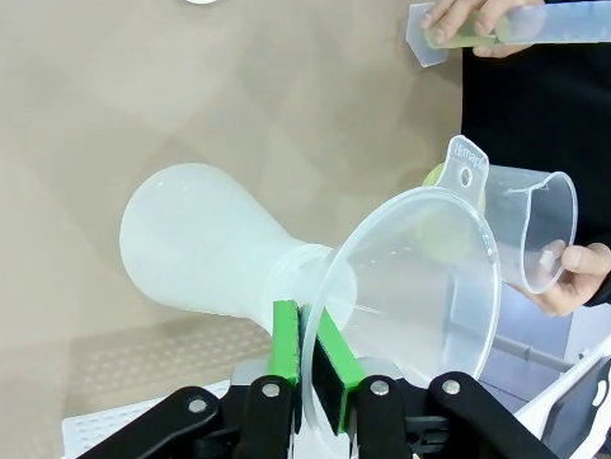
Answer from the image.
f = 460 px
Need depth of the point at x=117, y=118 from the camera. The image puts the point at x=117, y=118 at a depth of 289 mm.
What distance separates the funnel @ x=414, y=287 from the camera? In this image, the depth of the funnel @ x=414, y=287 is roughly 181 mm.
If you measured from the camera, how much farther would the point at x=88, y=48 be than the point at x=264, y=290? Behind the point at x=264, y=290, at a greater camera distance, sits the point at x=88, y=48, by 78 mm.
